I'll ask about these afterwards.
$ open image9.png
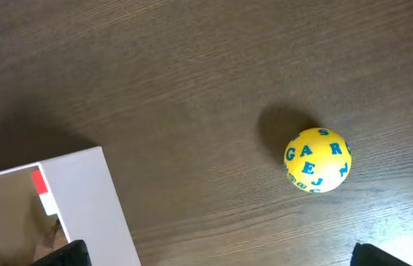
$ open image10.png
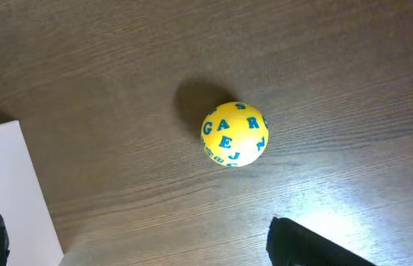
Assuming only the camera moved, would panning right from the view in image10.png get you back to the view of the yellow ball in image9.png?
no

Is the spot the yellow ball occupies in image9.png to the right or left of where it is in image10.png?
right

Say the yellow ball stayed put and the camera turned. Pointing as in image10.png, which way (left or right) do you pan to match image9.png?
left

